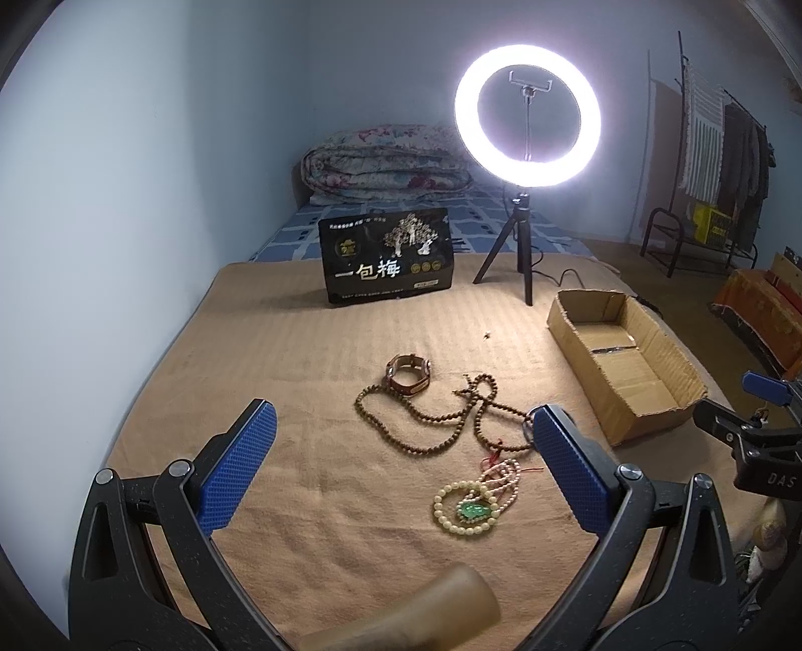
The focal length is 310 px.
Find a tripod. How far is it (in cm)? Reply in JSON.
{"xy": [519, 218], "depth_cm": 52.5}
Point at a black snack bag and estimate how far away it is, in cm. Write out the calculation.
Pixel: (377, 256)
Edges: (322, 262), (452, 247)
Span in pixels = sqrt((452 - 322)**2 + (262 - 247)**2) = 131 px
True span ~ 23.6 cm
Distance = focal length * true span / span in pixels = 310 * 23.6 / 131 = 55.8 cm
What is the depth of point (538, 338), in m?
0.459
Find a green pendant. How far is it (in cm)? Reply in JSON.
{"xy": [471, 512], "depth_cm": 24.3}
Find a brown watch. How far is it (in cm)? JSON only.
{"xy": [421, 367], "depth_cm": 39.7}
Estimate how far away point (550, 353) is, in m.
0.427
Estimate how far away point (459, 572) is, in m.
0.195
